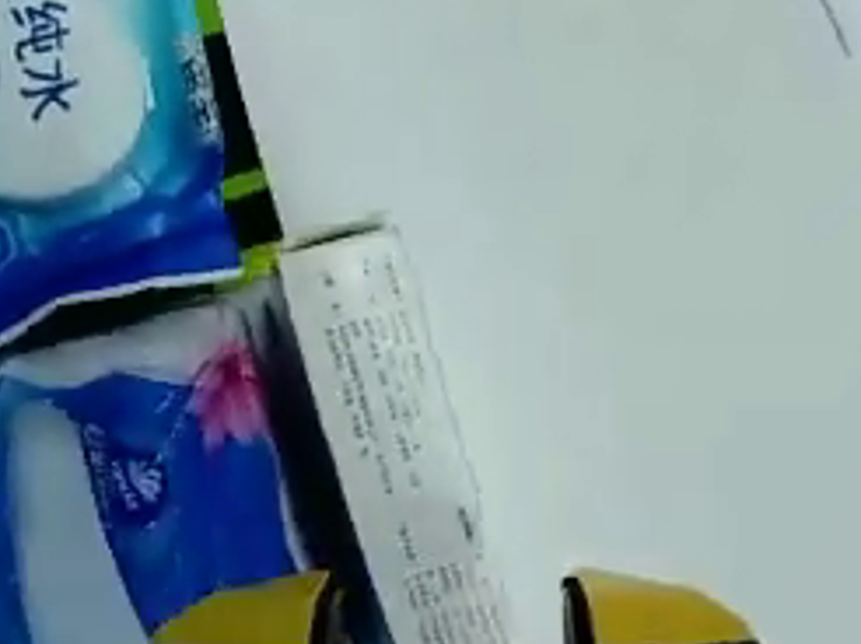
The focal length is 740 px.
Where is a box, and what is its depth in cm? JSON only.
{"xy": [351, 285], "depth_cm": 15.2}
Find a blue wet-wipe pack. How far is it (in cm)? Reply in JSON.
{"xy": [8, 61], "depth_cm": 16.1}
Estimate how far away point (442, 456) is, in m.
0.15
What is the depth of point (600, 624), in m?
0.09
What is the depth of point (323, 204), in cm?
21.7
